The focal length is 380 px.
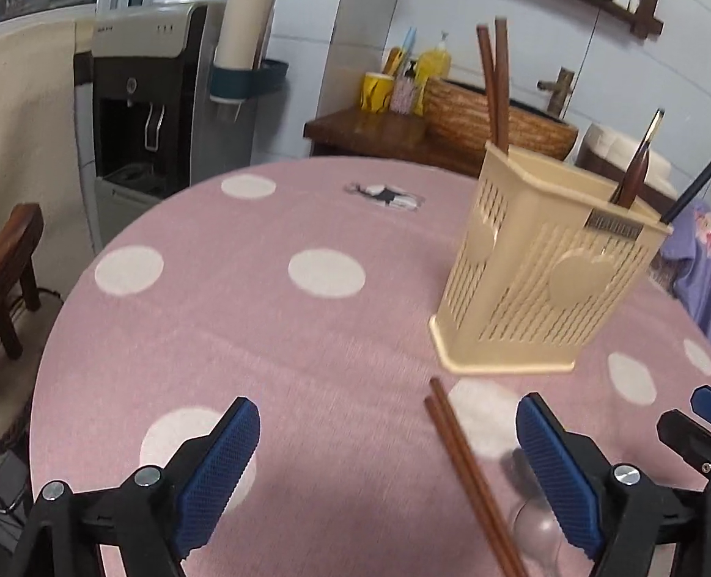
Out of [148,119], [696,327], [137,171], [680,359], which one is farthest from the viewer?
[137,171]

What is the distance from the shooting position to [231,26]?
52.2 centimetres

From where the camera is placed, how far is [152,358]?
0.745 feet

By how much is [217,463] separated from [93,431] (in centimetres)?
16.1

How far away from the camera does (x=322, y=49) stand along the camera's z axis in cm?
70.6

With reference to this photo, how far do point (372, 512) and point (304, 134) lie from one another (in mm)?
756

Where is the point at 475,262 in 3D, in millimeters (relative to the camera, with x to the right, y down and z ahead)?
(77, -17, 234)

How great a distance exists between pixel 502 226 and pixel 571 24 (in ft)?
3.498

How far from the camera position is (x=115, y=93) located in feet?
1.973

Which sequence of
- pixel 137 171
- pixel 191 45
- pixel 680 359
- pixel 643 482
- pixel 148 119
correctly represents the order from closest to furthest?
pixel 643 482, pixel 680 359, pixel 191 45, pixel 148 119, pixel 137 171

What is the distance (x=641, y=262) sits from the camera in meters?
0.210

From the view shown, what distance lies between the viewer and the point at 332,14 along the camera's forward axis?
652mm

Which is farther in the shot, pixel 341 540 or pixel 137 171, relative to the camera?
pixel 137 171

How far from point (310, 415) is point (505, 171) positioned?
18.6 cm

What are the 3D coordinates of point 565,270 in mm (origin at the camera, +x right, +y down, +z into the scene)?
(130, -12, 207)

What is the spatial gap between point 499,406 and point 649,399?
0.181m

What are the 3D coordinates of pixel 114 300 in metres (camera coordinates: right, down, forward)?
(-0.197, 0.008, 0.260)

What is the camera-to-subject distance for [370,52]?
0.901 meters

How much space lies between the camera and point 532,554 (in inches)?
6.19

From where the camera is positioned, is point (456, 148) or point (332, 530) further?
point (456, 148)

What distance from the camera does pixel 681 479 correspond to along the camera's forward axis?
19.5 cm

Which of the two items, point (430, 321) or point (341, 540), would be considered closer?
point (341, 540)

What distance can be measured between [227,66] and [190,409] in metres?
0.617
